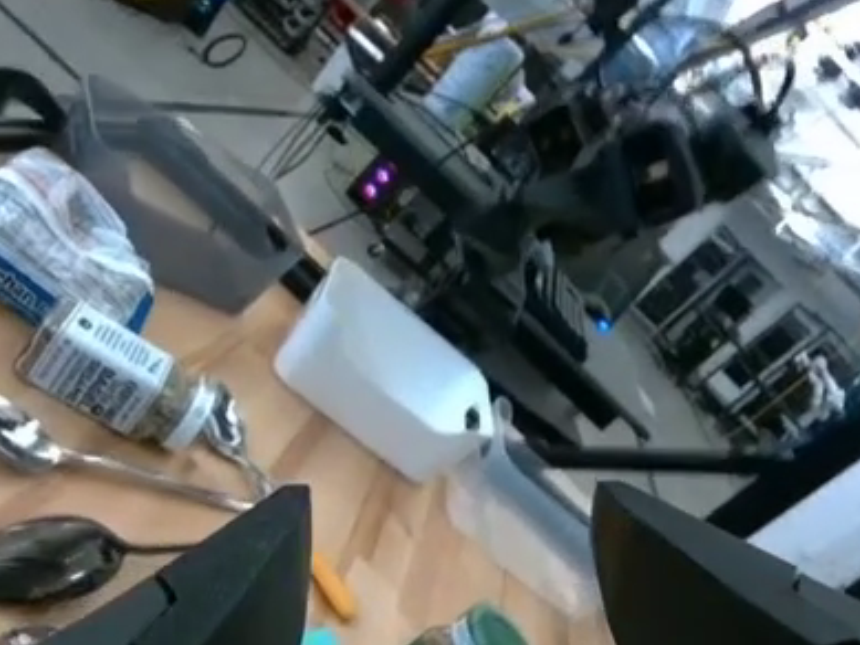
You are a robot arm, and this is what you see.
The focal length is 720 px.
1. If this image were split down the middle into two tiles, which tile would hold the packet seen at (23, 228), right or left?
left
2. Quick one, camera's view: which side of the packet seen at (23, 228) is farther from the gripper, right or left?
left
